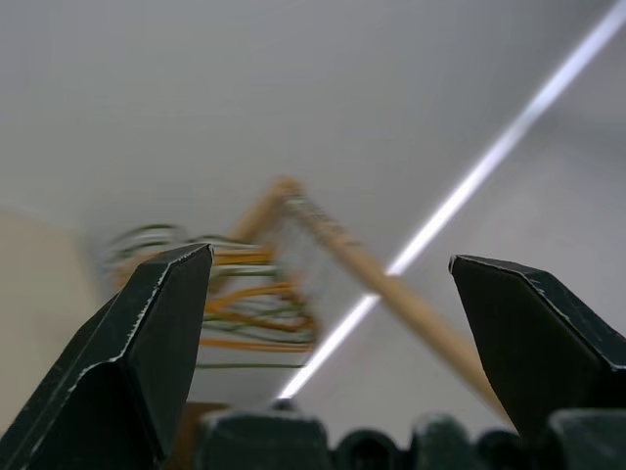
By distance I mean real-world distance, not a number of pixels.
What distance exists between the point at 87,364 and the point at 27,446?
1.3 centimetres

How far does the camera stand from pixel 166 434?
69 mm

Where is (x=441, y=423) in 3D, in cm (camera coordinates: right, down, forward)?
(1.9, 2.7, 5.4)

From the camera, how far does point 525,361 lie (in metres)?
0.074

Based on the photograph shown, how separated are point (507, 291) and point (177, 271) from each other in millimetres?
68

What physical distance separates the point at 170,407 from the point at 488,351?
0.069 m

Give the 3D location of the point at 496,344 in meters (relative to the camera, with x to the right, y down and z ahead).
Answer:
(0.042, 0.025, 0.085)

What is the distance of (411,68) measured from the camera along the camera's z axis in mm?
820

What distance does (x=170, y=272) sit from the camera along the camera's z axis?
0.075m

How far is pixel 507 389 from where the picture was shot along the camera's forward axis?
0.266 ft

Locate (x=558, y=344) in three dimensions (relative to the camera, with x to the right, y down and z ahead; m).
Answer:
(0.043, 0.019, 0.066)

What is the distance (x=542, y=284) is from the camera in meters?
0.074

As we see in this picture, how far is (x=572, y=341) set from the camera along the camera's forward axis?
6.3 cm

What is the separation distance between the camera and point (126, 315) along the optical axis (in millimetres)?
65

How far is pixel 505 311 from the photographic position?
0.081m
